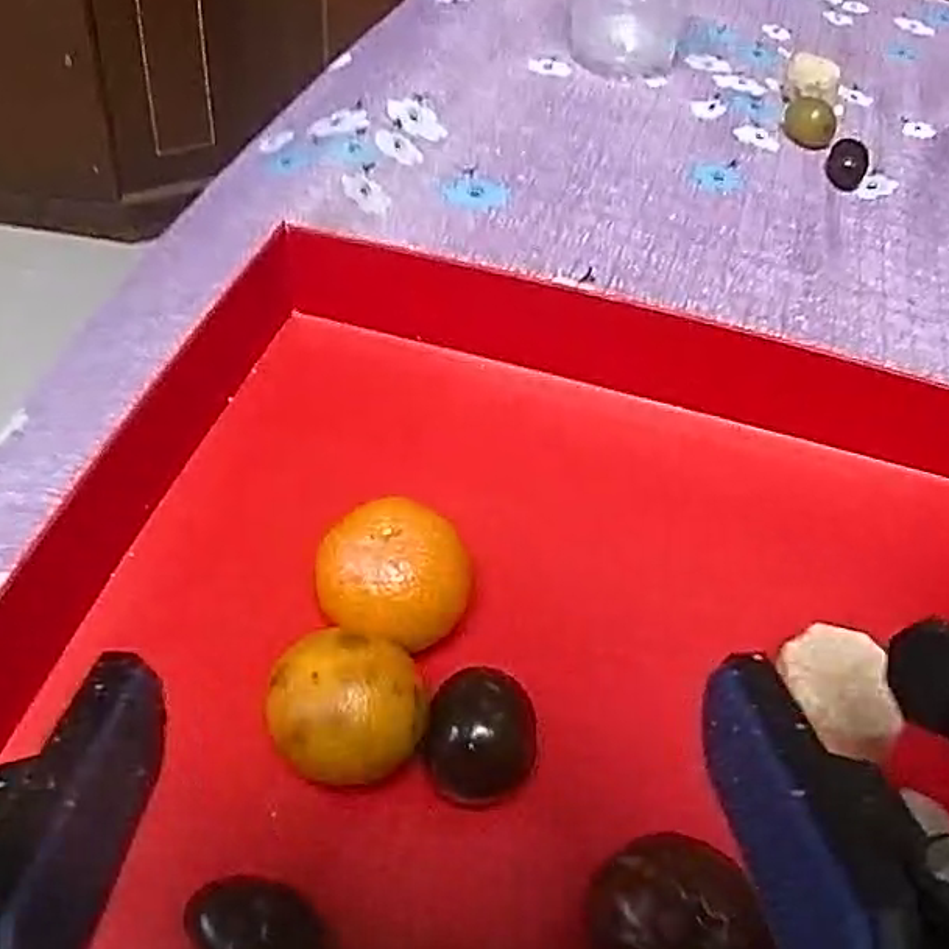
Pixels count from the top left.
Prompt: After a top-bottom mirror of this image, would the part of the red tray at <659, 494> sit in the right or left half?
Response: Right.

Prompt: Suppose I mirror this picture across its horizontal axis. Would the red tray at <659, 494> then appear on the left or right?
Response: Right.

